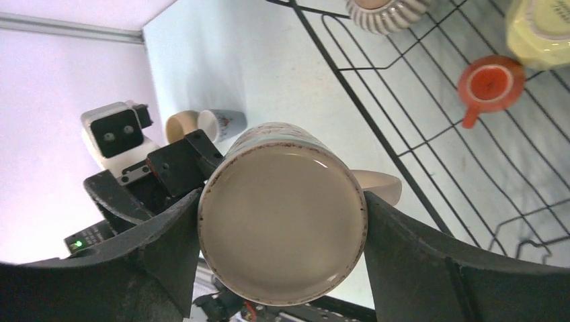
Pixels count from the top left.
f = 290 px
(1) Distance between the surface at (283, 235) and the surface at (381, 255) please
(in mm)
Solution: 40 millimeters
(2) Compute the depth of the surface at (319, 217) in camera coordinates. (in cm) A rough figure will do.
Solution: 12 centimeters
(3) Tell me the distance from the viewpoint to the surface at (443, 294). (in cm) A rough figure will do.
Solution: 7 centimeters
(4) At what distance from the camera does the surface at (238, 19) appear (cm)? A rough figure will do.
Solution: 59 centimeters
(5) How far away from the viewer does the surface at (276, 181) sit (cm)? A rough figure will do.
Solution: 12 centimeters
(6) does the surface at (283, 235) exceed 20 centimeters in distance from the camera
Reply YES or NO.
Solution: NO
